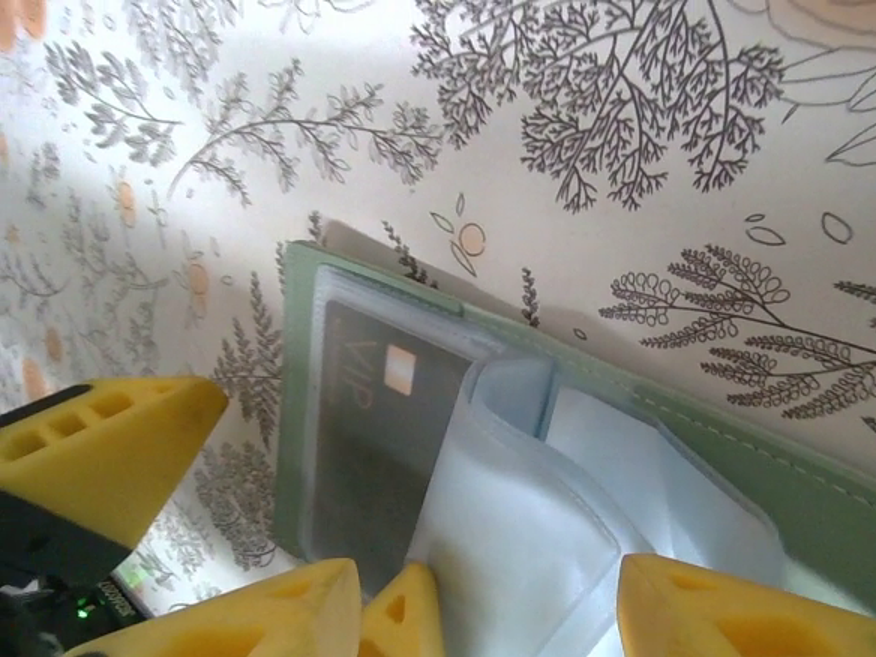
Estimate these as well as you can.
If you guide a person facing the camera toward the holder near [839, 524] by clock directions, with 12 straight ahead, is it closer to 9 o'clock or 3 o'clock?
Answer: 9 o'clock
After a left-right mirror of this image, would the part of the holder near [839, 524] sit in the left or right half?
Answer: Left
